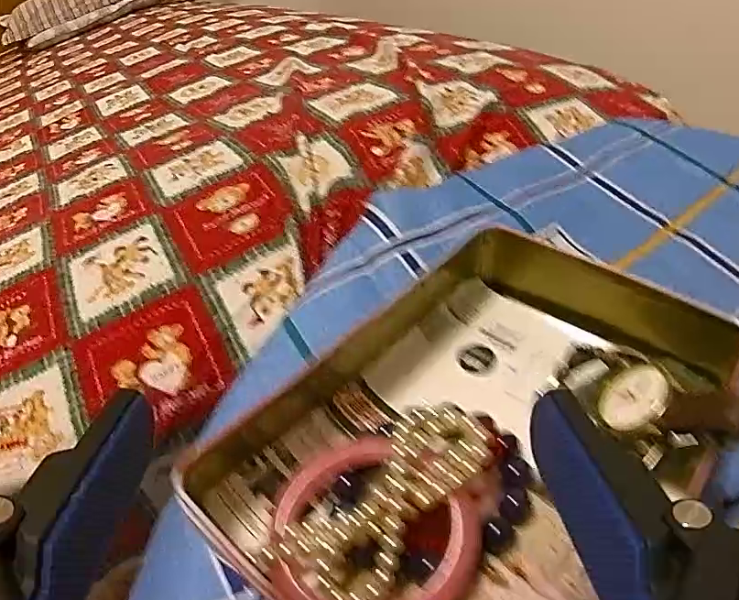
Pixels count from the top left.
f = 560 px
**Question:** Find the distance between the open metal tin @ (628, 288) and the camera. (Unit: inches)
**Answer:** Around 9.5 inches

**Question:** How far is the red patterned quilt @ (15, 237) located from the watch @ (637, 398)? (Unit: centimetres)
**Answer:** Around 49.3 centimetres

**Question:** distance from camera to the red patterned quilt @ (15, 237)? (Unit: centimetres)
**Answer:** Around 43.5 centimetres

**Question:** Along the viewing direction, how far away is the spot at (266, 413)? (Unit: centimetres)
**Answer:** Around 20.9 centimetres

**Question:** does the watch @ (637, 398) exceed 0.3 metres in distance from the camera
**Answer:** Nope

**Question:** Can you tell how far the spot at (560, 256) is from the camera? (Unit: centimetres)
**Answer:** Around 25.9 centimetres

